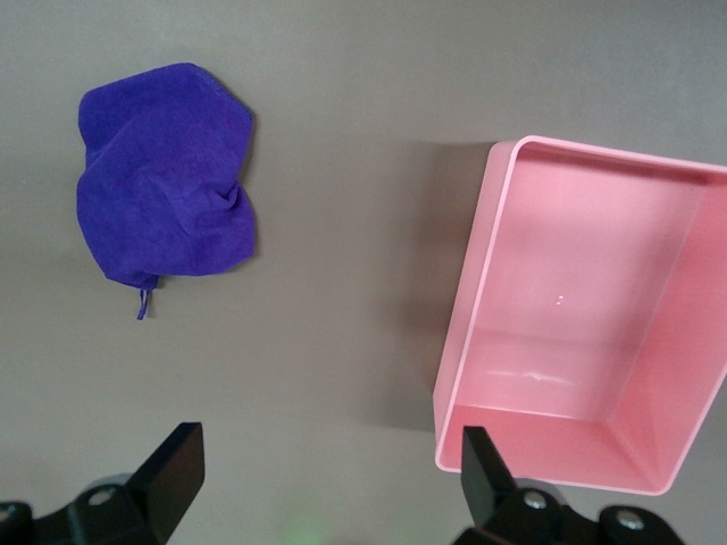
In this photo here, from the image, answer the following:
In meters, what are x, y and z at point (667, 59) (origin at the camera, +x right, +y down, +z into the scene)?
(0.273, -0.195, 0.394)

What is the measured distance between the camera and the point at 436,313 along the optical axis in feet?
1.583

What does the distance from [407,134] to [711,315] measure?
1.091 ft

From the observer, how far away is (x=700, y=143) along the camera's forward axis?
41.8 centimetres

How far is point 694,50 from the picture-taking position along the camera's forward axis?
15.42 inches

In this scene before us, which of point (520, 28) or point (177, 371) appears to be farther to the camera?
point (177, 371)

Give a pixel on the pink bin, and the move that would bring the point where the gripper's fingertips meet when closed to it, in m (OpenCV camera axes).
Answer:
[476,294], offset (0.104, -0.043, 0.207)

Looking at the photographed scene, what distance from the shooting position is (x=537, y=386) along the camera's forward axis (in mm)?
511

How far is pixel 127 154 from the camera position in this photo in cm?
40.7

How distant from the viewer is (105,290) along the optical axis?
479 mm

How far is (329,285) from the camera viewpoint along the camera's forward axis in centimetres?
47.3

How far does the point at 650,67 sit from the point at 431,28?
204mm

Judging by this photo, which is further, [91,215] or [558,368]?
[558,368]

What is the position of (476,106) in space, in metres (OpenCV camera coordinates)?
(0.103, -0.157, 0.410)

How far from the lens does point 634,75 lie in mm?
399

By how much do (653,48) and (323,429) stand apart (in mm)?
524

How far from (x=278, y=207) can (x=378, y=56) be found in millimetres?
171

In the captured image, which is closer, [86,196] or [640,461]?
[86,196]
